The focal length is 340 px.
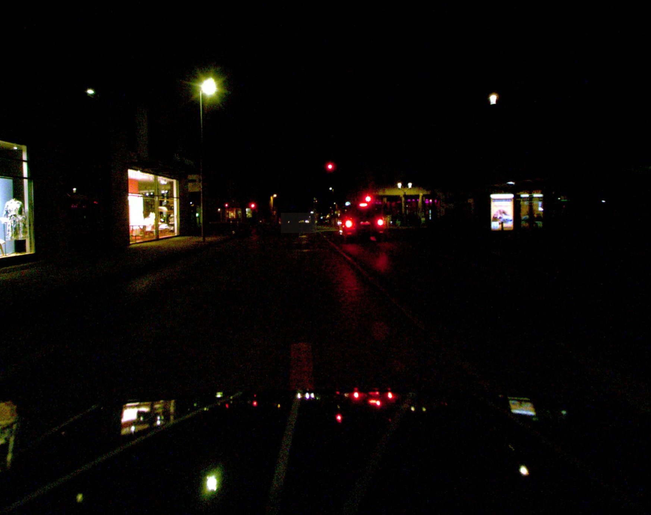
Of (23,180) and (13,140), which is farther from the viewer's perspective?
(23,180)

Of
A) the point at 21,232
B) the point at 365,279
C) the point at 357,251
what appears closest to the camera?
the point at 365,279

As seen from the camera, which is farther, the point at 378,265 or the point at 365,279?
the point at 378,265

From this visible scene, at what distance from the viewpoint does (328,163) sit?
3319 centimetres

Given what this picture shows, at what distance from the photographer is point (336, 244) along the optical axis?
17.0 metres

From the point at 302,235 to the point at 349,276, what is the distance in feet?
51.5

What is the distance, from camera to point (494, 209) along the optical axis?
59.9 ft

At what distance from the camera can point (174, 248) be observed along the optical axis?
15.3m

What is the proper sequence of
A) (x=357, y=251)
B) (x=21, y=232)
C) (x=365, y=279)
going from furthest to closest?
(x=357, y=251) > (x=21, y=232) > (x=365, y=279)

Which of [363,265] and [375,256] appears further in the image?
[375,256]

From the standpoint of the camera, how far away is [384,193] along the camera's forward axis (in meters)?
38.5

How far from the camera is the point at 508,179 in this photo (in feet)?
121

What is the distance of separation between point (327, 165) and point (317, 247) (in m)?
19.1

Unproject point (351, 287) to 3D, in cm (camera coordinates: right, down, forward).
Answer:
(57, 64, 759)

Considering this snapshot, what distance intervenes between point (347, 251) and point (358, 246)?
2.24 meters

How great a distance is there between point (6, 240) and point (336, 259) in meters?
9.93

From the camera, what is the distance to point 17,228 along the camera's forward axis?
9287mm

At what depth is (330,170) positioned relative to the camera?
33.4m

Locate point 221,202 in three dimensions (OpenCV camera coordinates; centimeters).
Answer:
(-1618, -845, 5157)

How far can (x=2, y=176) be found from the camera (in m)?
10.2

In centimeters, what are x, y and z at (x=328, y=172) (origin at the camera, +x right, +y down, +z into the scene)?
(33, -848, 3345)

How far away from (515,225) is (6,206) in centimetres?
2139

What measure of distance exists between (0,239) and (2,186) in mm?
1571
